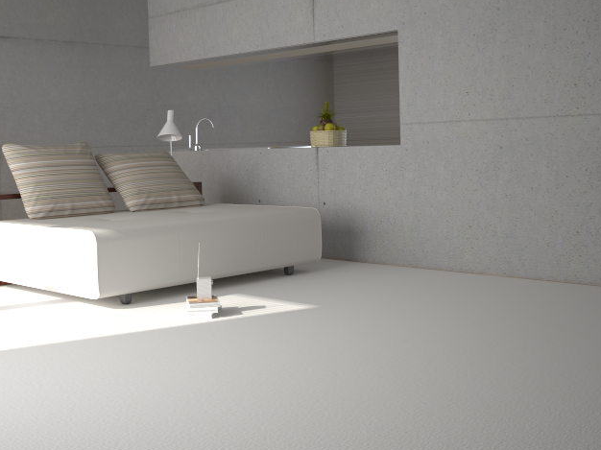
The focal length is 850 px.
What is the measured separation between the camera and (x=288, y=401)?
346 cm

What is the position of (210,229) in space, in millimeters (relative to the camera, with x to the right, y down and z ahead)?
(-644, 33, 6071)

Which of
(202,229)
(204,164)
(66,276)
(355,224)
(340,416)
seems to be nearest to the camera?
(340,416)

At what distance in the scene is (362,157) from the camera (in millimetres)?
7353

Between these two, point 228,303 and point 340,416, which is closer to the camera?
point 340,416

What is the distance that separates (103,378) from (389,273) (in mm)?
3315

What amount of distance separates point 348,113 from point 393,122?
2.78 feet

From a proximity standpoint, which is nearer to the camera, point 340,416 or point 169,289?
point 340,416

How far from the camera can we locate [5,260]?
6.22 meters

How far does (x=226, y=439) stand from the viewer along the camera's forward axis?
303 centimetres

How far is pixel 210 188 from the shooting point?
8.80m

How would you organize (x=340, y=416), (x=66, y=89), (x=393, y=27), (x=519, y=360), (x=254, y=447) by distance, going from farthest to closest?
(x=66, y=89) → (x=393, y=27) → (x=519, y=360) → (x=340, y=416) → (x=254, y=447)

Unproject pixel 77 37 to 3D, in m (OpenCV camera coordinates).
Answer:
(-2.59, -2.17, 9.67)

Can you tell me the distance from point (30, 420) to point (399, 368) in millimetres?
1628

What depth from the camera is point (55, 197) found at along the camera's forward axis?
6577mm

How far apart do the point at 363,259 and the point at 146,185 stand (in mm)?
1981

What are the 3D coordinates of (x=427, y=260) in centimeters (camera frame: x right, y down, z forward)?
(103, 29, 698)

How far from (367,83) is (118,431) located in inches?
389

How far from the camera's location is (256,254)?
21.0 feet

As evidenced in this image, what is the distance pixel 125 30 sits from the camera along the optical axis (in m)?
10.1

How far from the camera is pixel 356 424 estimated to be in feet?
10.4

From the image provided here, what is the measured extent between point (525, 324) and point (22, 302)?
3.34m

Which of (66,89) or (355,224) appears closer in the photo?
(355,224)
